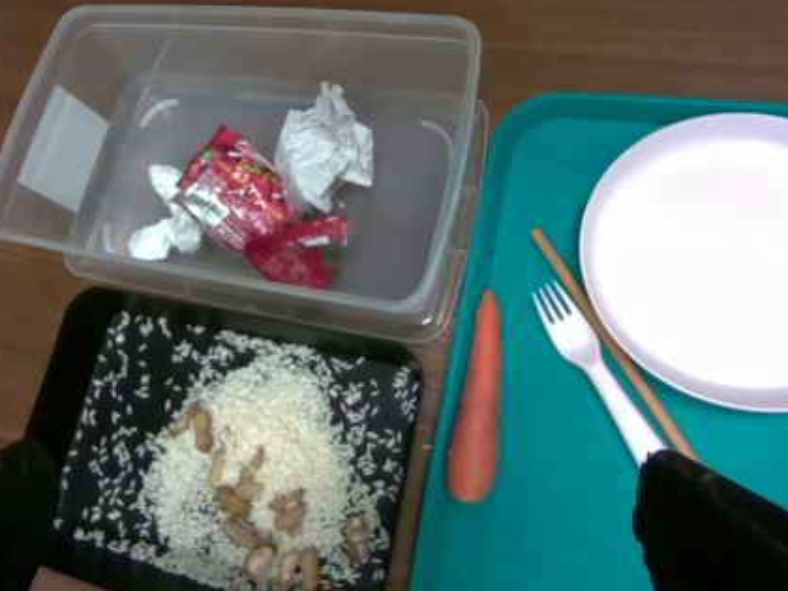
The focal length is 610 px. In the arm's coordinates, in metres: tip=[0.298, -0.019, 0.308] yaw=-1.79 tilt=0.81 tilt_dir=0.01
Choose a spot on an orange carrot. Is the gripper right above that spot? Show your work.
Orange carrot: at (479, 417)
Going straight down, the gripper lands at: (455, 471)
Error right in the picture: about 0.016 m
Error up in the picture: about 0.031 m
Picture right, in the arm's axes = (cos(yaw), sin(yaw)) = (cos(-1.79), sin(-1.79)) = (-0.217, -0.976)
Picture up, in the arm's axes = (-sin(yaw), cos(yaw)) = (0.976, -0.217)
Move = error right * picture right + error up * picture up = 0.016 * (-0.217, -0.976) + 0.031 * (0.976, -0.217) = (0.027, -0.022) m
Goal = tip + move = (0.298, -0.019) + (0.027, -0.022) = (0.325, -0.041) m
Length of the move = sqrt(0.027^2 + (-0.022)^2) = 0.035 m
Lined up (within 0.02 m)? 0.035 >= 0.02, so no
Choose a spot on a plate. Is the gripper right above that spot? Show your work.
Plate: at (762, 269)
Going straight down, the gripper lands at: (455, 471)
Error right in the picture: about 0.191 m
Error up in the picture: about 0.118 m
Picture right, in the arm's axes = (cos(yaw), sin(yaw)) = (cos(-1.79), sin(-1.79)) = (-0.217, -0.976)
Picture up, in the arm's axes = (-sin(yaw), cos(yaw)) = (0.976, -0.217)
Move = error right * picture right + error up * picture up = 0.191 * (-0.217, -0.976) + 0.118 * (0.976, -0.217) = (0.074, -0.212) m
Goal = tip + move = (0.298, -0.019) + (0.074, -0.212) = (0.372, -0.231) m
Length of the move = sqrt(0.074^2 + (-0.212)^2) = 0.225 m
Lined up (within 0.02 m)? 0.225 >= 0.02, so no
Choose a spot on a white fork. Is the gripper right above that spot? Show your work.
White fork: at (569, 331)
Going straight down, the gripper lands at: (455, 471)
Error right in the picture: about 0.074 m
Error up in the picture: about 0.085 m
Picture right, in the arm's axes = (cos(yaw), sin(yaw)) = (cos(-1.79), sin(-1.79)) = (-0.217, -0.976)
Picture up, in the arm's axes = (-sin(yaw), cos(yaw)) = (0.976, -0.217)
Move = error right * picture right + error up * picture up = 0.074 * (-0.217, -0.976) + 0.085 * (0.976, -0.217) = (0.067, -0.091) m
Goal = tip + move = (0.298, -0.019) + (0.067, -0.091) = (0.365, -0.110) m
Length of the move = sqrt(0.067^2 + (-0.091)^2) = 0.113 m
Lined up (within 0.02 m)? 0.113 >= 0.02, so no
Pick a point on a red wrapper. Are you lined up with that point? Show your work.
Red wrapper: at (231, 188)
Going straight down, the gripper lands at: (455, 471)
Error right in the picture: about -0.143 m
Error up in the picture: about 0.184 m
Picture right, in the arm's axes = (cos(yaw), sin(yaw)) = (cos(-1.79), sin(-1.79)) = (-0.217, -0.976)
Picture up, in the arm's axes = (-sin(yaw), cos(yaw)) = (0.976, -0.217)
Move = error right * picture right + error up * picture up = -0.143 * (-0.217, -0.976) + 0.184 * (0.976, -0.217) = (0.211, 0.100) m
Goal = tip + move = (0.298, -0.019) + (0.211, 0.100) = (0.509, 0.081) m
Length of the move = sqrt(0.211^2 + 0.100^2) = 0.233 m
Lined up (within 0.02 m)? 0.233 >= 0.02, so no
